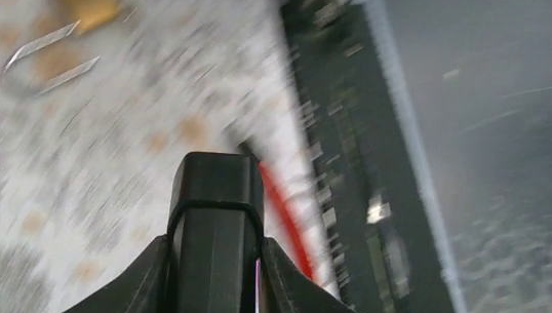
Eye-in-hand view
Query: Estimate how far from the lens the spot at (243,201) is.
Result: ~11.8 cm
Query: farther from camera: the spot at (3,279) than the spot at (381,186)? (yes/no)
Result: no
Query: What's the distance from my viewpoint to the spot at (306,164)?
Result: ~46.5 cm
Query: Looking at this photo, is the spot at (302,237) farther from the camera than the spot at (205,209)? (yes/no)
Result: yes
